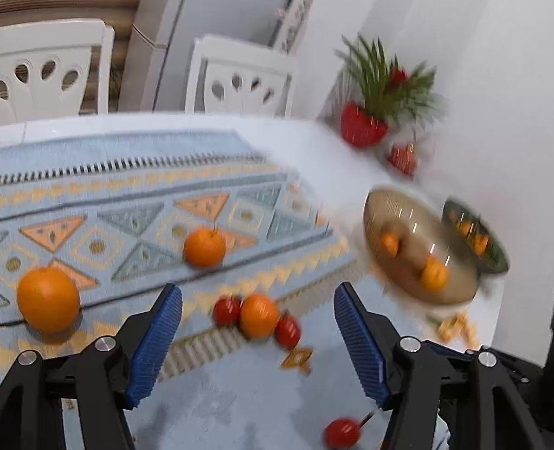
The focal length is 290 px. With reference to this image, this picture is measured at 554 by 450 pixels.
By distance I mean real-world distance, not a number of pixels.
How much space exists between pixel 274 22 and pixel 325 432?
1.399 metres

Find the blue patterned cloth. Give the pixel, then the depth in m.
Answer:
[144, 179], 0.356 m

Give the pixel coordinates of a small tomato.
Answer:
(226,311)

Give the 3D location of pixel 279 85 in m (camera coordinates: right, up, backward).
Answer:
(0.012, 0.426, -0.807)

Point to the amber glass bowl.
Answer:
(386, 206)

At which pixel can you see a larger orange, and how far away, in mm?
(47, 299), 164 mm

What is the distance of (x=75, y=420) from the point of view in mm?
143

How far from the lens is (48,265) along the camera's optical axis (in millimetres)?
218

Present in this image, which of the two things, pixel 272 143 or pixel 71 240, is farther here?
pixel 272 143

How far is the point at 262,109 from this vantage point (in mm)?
818

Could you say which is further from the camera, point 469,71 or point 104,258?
point 469,71

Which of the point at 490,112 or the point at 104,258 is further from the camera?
the point at 490,112

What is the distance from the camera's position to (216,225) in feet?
1.181

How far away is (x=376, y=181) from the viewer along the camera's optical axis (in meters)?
0.726

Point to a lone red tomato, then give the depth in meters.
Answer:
(341, 433), 0.203 meters

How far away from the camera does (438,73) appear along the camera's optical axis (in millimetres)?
712

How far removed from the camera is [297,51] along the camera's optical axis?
87.1 centimetres

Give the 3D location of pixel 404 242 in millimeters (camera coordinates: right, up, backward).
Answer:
(226, -32, -472)

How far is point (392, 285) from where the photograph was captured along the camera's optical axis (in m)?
0.420

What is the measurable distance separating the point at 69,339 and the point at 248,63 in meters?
0.750

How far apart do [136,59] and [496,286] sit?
167.7 centimetres

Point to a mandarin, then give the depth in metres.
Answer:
(259, 315), 0.255 metres

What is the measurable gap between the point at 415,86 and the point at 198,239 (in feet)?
2.547
